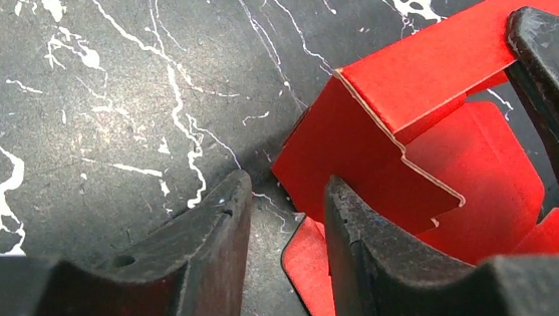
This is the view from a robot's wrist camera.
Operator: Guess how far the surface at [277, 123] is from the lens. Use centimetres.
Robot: Around 18.9cm
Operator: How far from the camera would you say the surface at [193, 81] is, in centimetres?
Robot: Around 17.5cm
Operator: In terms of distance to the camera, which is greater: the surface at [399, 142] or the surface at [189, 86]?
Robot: The surface at [189, 86]
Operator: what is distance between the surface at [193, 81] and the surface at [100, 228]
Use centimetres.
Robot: Around 6.5cm
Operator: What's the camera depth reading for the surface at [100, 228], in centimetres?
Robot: Around 15.5cm
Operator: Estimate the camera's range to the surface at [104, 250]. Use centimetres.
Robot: Around 15.5cm
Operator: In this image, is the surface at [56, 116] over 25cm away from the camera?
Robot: Nope
